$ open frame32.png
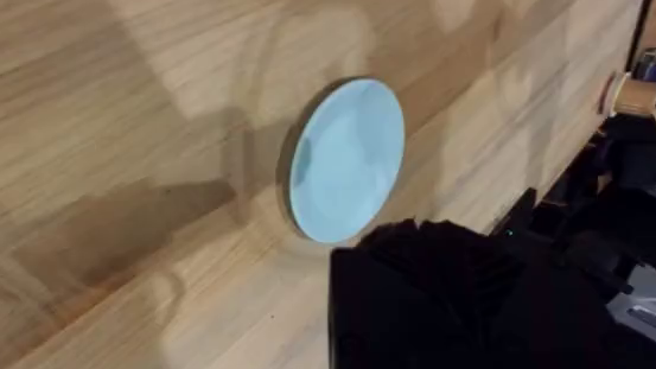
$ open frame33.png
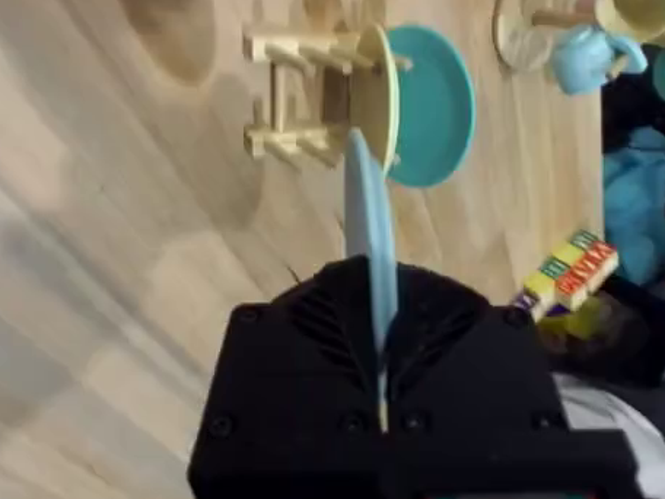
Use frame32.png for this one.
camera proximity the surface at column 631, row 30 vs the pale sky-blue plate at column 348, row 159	pale sky-blue plate at column 348, row 159
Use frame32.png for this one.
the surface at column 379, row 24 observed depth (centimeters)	28.2
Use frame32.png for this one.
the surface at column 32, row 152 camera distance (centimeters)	16.0
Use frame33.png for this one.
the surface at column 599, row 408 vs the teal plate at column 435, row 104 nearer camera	teal plate at column 435, row 104
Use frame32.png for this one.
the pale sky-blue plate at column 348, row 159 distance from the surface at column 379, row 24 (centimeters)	8.9
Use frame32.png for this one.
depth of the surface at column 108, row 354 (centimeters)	21.1
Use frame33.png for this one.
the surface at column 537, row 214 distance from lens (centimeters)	64.6
